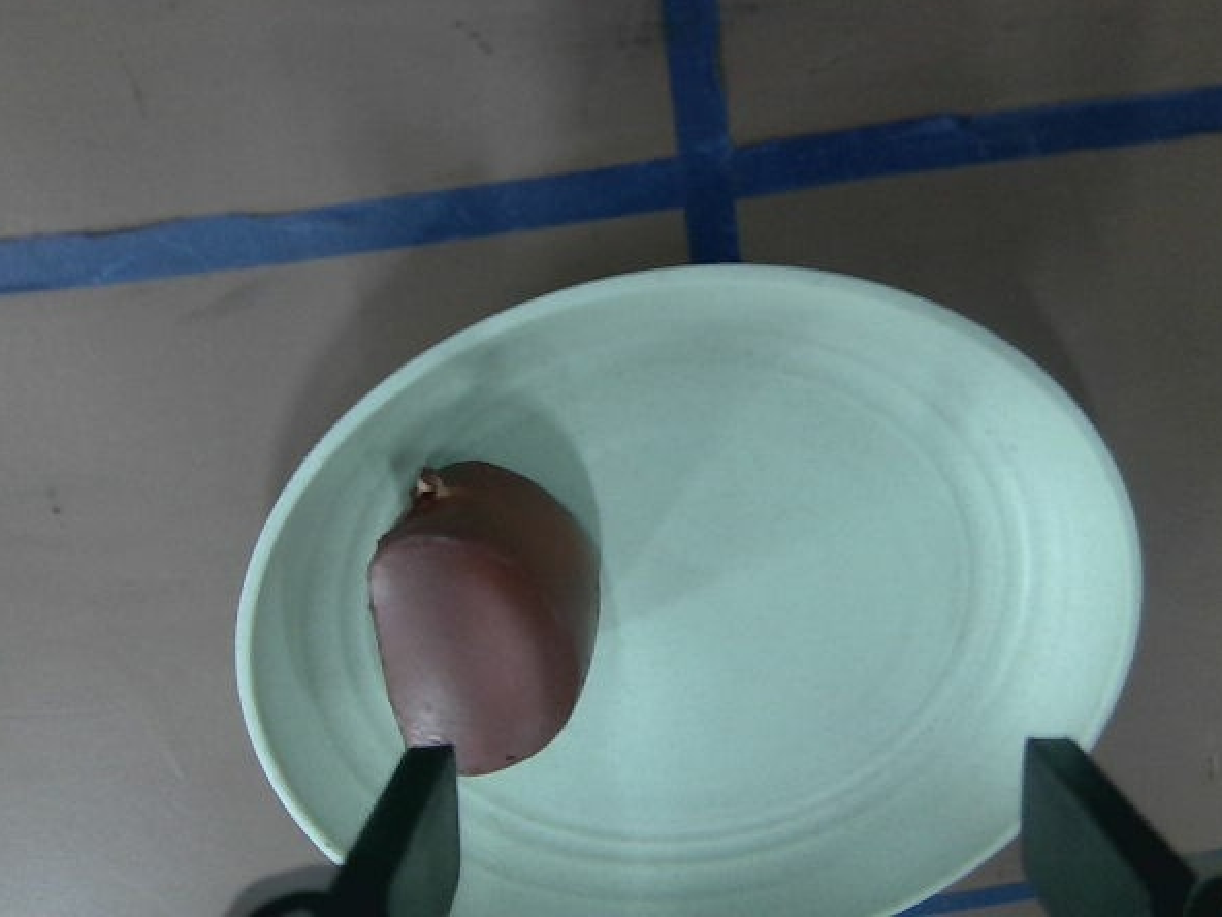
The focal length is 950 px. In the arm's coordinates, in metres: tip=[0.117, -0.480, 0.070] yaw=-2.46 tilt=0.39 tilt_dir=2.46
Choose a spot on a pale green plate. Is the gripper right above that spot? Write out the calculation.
Pale green plate: pixel (863, 525)
Where the gripper would land: (688, 542)
Offset right in the image ~ 0.041 m
Offset up in the image ~ 0.001 m
Image right, in the arm's axes = (cos(yaw), sin(yaw)) = (cos(-2.46), sin(-2.46)) = (-0.777, -0.630)
Image up, in the arm's axes = (-sin(yaw), cos(yaw)) = (0.630, -0.777)
Move = offset right * image right + offset up * image up = 0.041 * (-0.777, -0.630) + 0.001 * (0.630, -0.777) = (-0.031, -0.027) m
Goal = tip + move = (0.117, -0.480) + (-0.031, -0.027) = (0.086, -0.507) m
Length of the move = sqrt((-0.031)**2 + (-0.027)**2) = 0.041 m
Lined up (within 0.02 m)? 0.041 >= 0.02, so no
